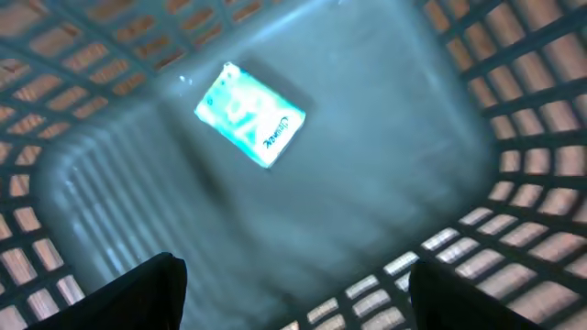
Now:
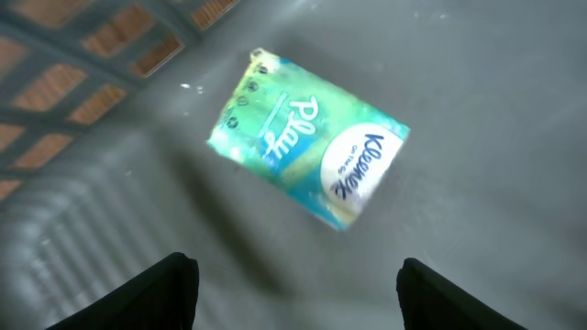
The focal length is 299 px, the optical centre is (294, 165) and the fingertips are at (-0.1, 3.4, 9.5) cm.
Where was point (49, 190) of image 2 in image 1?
[84, 133]
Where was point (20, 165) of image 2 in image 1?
[75, 114]
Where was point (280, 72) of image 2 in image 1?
[238, 77]
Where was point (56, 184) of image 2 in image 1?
[89, 130]
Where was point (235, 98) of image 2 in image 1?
[212, 88]
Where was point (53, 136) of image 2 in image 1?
[100, 98]
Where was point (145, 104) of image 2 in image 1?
[155, 86]
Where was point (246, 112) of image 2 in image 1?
[218, 97]
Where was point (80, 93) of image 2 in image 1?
[123, 76]
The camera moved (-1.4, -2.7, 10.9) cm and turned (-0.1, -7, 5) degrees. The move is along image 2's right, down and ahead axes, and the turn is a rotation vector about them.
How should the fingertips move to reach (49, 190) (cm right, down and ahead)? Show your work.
Match in image 1: (84, 133)
Lens distortion: small
Without the rotation = (84, 133) rotated by (0.1, 7, -5) degrees = (133, 150)
Parallax in x = 133 - 49 = 84 px
Pixels from centre = 133 - 294 = -161 px
Depth = (focal length · move right - pixels from centre · move ahead) / parallax = (299 · (-1.4) - (-161) · 10.9) / 84 = (-418.6 - (-1754.9)) / 84 = 1336.3 / 84 = 15.9 cm
Right of the camera ≈ -13.2 cm
Down from the camera ≈ 1.3 cm
From the fingertips = (right, down, depth) - fingertips = (-13.2, 1.3, 15.9) - (-0.1, 3.4, 9.5) = (-13.1, -2.1, 6.4) cm
Is that point where the fingertips would close? no
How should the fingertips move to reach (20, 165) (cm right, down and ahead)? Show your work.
Match in image 1: (75, 114)
Lens distortion: small
Without the rotation = (75, 114) rotated by (0.1, 7, -5) degrees = (123, 134)
Parallax in x = 123 - 20 = 103 px
Pixels from centre = 123 - 294 = -171 px
Depth = (focal length · move right - pixels from centre · move ahead) / parallax = (299 · (-1.4) - (-171) · 10.9) / 103 = (-418.6 - (-1863.9)) / 103 = 1445.3 / 103 = 14.0 cm
Right of the camera ≈ -13.0 cm
Down from the camera ≈ 0.0 cm
From the fingertips = (right, down, depth) - fingertips = (-13.0, 0.0, 14.0) - (-0.1, 3.4, 9.5) = (-12.9, -3.4, 4.5) cm
Is that point where the fingertips would close? no
